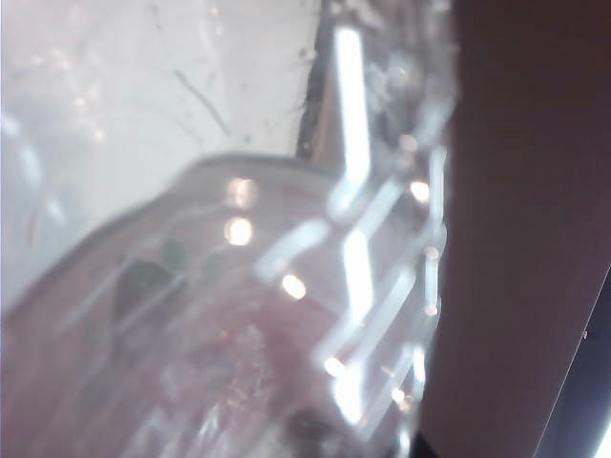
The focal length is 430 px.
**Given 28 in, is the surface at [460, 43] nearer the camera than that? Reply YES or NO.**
YES

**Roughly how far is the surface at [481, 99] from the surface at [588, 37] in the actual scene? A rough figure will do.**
4 in

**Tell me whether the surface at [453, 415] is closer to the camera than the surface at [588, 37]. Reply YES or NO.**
NO

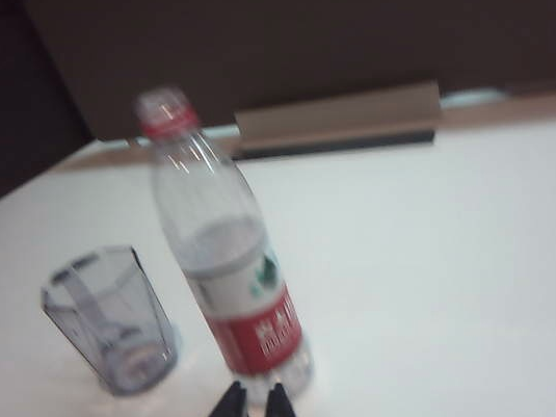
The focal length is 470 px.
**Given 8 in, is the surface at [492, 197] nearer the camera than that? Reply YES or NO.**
NO

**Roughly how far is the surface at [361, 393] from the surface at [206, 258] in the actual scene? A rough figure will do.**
6 in

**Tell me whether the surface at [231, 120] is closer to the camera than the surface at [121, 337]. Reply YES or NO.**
NO

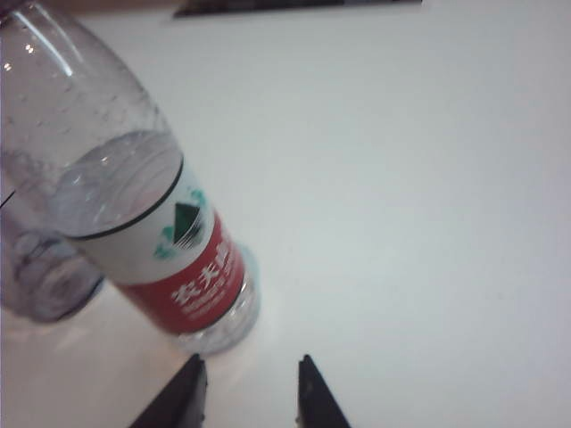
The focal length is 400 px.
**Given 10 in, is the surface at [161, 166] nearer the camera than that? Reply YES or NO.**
YES

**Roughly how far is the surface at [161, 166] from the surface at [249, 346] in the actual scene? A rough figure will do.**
5 in

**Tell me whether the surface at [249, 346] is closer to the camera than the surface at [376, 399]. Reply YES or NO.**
NO

